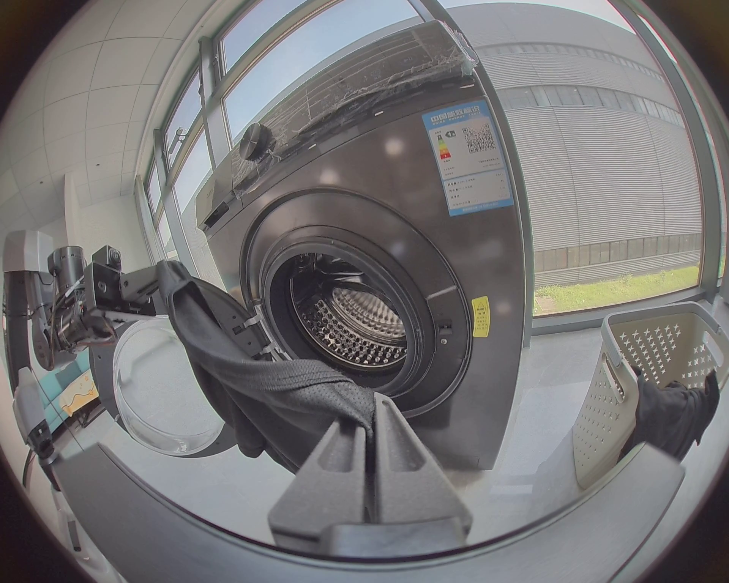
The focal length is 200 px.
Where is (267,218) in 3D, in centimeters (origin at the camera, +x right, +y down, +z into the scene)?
(-16.8, -12.2, 30.0)

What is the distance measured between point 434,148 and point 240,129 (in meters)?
1.631

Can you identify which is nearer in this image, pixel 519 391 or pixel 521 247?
pixel 521 247

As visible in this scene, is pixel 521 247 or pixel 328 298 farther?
pixel 328 298

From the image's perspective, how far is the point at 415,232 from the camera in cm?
21.7

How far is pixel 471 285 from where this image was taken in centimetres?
21.3

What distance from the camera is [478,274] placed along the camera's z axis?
0.205m

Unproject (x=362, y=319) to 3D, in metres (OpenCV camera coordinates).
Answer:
(-0.014, 0.098, 0.691)

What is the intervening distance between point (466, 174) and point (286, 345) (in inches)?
18.21

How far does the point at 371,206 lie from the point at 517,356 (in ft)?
0.898

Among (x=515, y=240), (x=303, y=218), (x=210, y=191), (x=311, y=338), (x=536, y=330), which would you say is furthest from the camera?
(x=536, y=330)

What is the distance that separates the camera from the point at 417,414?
1.112 ft

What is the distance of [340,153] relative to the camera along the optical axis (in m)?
0.207

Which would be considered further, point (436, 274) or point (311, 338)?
point (311, 338)

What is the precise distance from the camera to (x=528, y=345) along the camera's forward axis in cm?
70.3

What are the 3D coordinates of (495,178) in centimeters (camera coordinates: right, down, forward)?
(12.7, -11.2, 15.8)

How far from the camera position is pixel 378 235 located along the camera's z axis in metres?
0.239

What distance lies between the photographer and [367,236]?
248mm

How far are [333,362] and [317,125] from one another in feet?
1.554

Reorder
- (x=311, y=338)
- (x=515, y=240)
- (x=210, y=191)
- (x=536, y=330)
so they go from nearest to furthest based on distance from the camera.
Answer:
(x=515, y=240), (x=210, y=191), (x=311, y=338), (x=536, y=330)

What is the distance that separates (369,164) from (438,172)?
7.8 centimetres

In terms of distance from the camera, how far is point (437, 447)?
0.367m

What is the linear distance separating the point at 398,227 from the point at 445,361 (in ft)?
0.656
